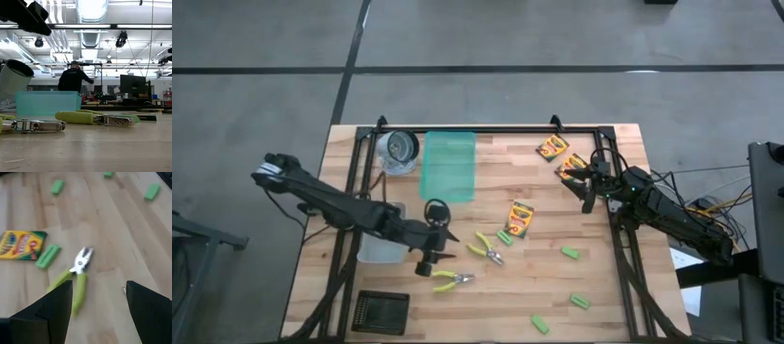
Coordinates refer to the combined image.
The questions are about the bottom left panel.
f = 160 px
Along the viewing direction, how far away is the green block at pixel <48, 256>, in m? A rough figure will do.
Estimated at 0.30m.

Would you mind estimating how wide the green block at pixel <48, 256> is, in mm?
I'd say 25mm.

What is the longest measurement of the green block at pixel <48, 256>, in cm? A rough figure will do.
It's 6cm long.

